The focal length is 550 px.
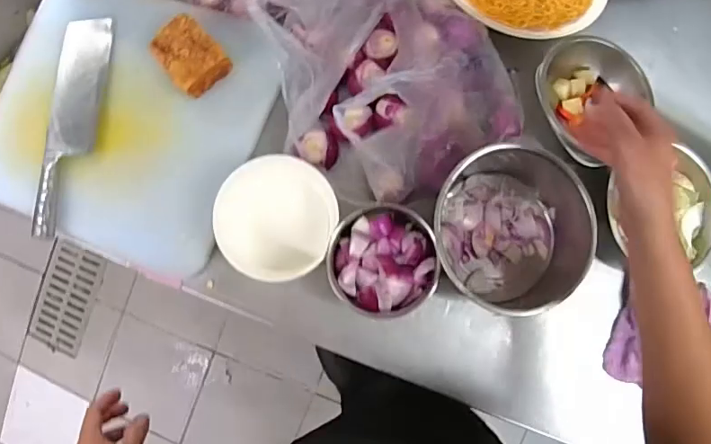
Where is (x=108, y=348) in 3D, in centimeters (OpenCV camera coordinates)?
(-75.7, 38.0, 154.9)

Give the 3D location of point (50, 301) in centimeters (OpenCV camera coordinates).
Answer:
(-98.6, 24.0, 158.4)

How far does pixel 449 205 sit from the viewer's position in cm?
67.7

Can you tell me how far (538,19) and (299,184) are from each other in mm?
383

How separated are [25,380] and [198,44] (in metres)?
1.474

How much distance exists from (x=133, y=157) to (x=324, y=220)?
256 mm

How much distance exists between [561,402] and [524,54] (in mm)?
521

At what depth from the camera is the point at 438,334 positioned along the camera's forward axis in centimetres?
66.9

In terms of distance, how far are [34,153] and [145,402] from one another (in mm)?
1125

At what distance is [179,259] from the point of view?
662 millimetres

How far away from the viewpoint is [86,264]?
159.2cm

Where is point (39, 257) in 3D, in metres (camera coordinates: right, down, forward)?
(-1.034, 0.097, 1.607)

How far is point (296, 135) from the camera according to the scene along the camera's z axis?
25.32 inches

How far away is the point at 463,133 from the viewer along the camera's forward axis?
0.626 m

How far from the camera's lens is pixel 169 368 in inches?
60.85

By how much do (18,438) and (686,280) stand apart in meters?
1.911

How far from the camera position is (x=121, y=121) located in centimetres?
66.6

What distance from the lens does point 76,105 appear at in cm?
66.4
